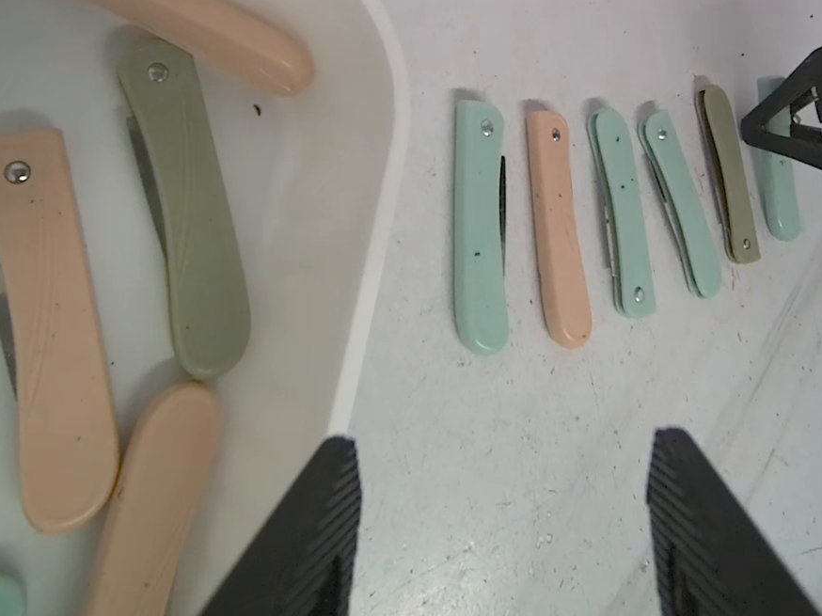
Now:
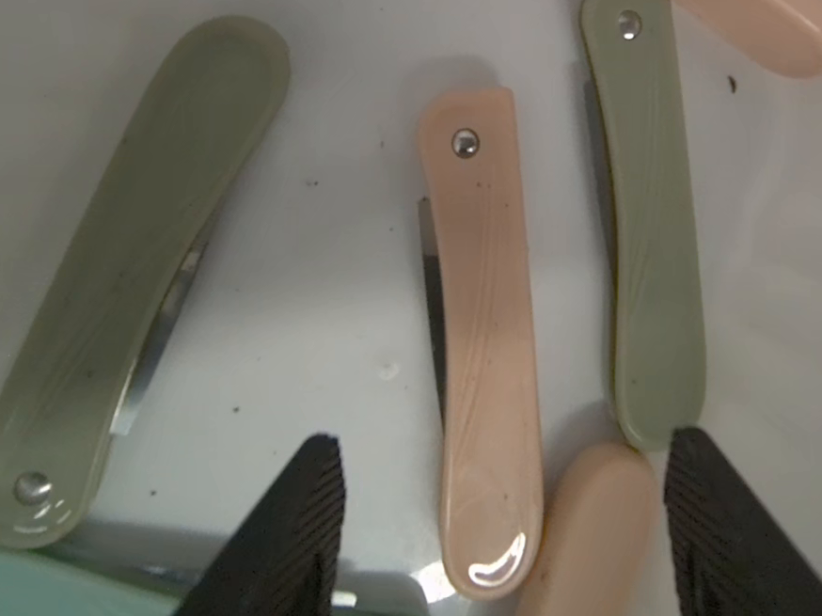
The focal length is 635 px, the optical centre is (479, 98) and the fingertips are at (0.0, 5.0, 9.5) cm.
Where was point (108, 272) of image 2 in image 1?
out of view
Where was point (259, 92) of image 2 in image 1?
out of view
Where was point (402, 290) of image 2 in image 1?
out of view
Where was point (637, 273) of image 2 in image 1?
[181, 247]
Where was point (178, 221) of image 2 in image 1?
out of view
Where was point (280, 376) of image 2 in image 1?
out of view
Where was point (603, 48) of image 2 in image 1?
[137, 91]
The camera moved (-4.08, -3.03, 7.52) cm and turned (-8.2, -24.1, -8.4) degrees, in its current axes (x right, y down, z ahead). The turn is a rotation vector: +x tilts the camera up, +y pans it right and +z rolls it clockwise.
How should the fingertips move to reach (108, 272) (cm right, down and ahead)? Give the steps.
Match in image 1: out of view, so can't triangulate
Depth ~ 11.5 cm
Right of the camera ~ -6.8 cm
Down from the camera ~ 3.0 cm
Offset = (right, down, depth) - fingertips = (-6.8, 3.0, 11.5) - (0.0, 5.0, 9.5) = (-6.8, -2.0, 2.0) cm
Is that point where the fingertips would close? no
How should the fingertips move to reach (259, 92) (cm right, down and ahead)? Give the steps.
Match in image 1: out of view, so can't triangulate
Depth ~ 12.2 cm
Right of the camera = (x - centre x) * depth / focal length = (259 - 479) * 12.2 / 635 = -4.2 cm
Down from the camera = (y - centre y) * depth / focal length = (92 - 98) * 12.2 / 635 = -0.1 cm
Offset = (right, down, depth) - fingertips = (-4.2, -0.1, 12.2) - (0.0, 5.0, 9.5) = (-4.2, -5.1, 2.7) cm
Is that point where the fingertips would close? no
